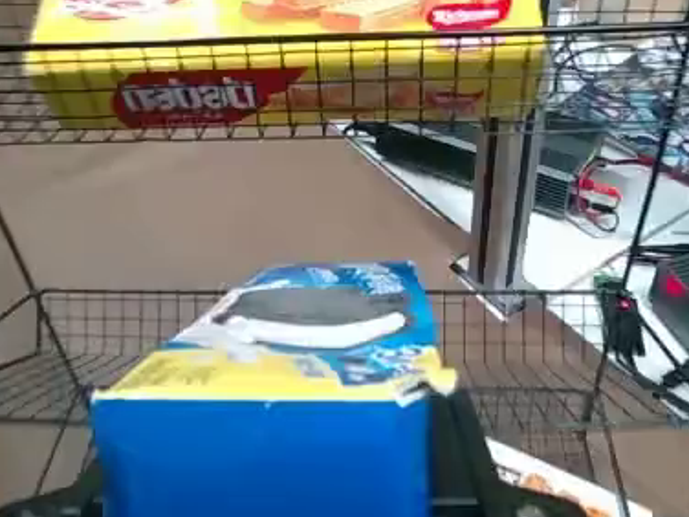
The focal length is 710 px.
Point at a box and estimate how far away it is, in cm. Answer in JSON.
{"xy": [174, 0], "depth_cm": 28.0}
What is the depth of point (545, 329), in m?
0.656
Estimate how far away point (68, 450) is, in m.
0.580
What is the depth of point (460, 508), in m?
0.113
